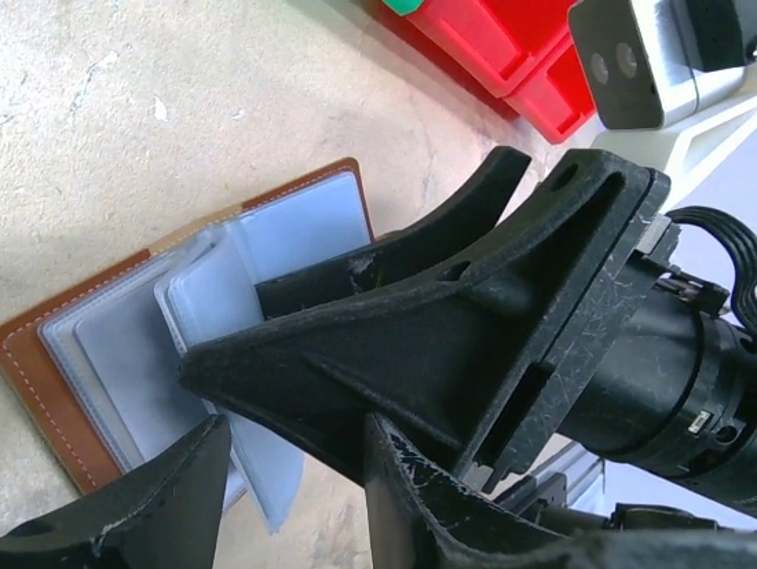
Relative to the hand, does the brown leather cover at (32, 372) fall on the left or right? left
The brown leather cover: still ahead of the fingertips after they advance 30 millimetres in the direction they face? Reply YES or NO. NO
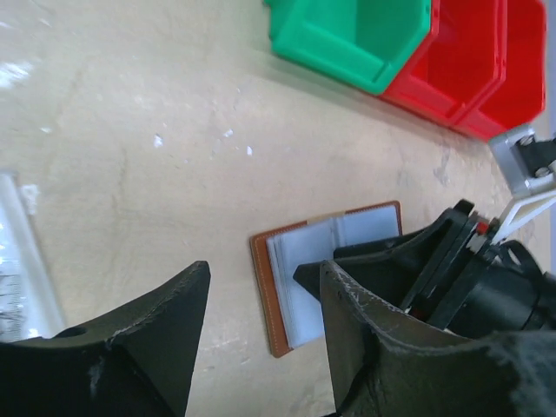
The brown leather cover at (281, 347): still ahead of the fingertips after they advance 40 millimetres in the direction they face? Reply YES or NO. NO
